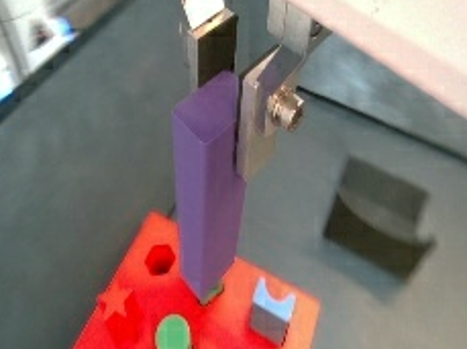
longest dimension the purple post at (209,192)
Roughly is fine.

Measured along its longest side, the purple post at (209,192) is about 11cm.

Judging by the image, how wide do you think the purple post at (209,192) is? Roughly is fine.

The span of the purple post at (209,192) from edge to edge is 4cm.

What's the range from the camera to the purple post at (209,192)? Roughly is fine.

In camera coordinates, the purple post at (209,192) has a depth of 15cm.

